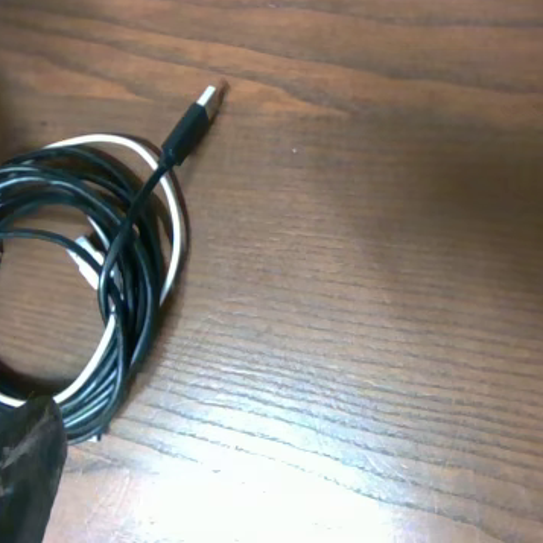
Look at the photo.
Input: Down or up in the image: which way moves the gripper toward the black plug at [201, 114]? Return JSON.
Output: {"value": "up"}
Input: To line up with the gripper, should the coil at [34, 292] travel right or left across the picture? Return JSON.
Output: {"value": "right"}
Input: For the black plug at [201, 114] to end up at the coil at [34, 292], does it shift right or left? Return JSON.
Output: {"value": "left"}
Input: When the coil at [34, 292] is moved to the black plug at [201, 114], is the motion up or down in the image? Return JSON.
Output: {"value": "up"}
